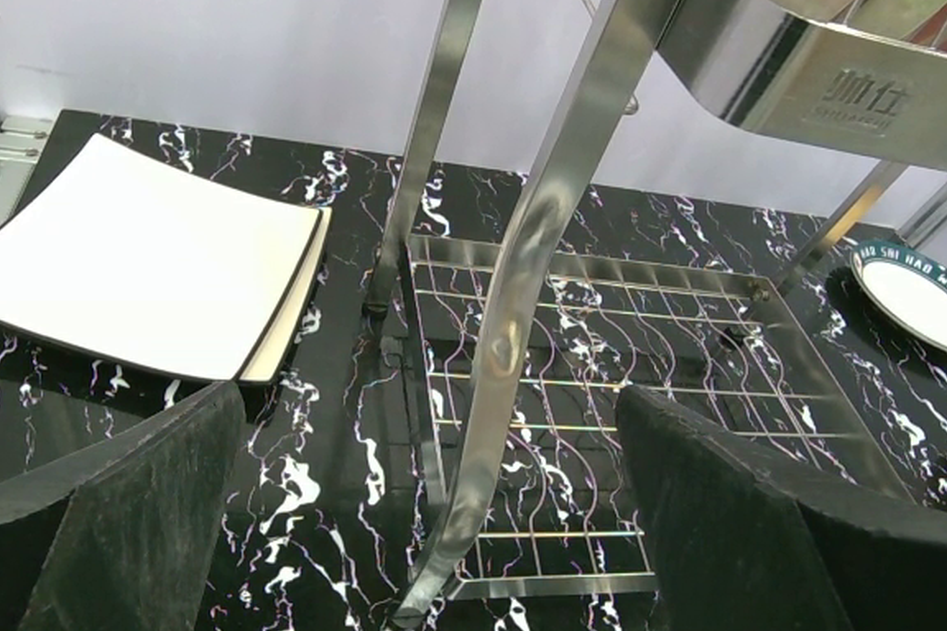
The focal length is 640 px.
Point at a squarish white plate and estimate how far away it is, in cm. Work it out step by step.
Position in the image: (137, 257)
Opposite edges: (12, 218), (301, 311)
Span in the image = sqrt((301 - 12)^2 + (311 - 218)^2) = 304 px
Actual span: about 22.5 cm
Depth = focal length * actual span / span in the image = 640 * 22.5 / 304 = 47.4 cm
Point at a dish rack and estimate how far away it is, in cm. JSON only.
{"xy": [548, 234], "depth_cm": 24.6}
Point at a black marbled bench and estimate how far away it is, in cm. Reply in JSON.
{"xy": [327, 495], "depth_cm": 43.6}
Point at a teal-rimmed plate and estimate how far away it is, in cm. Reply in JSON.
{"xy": [916, 294], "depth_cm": 82.2}
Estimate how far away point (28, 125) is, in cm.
63.1
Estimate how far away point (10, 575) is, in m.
0.07
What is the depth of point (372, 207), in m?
0.66
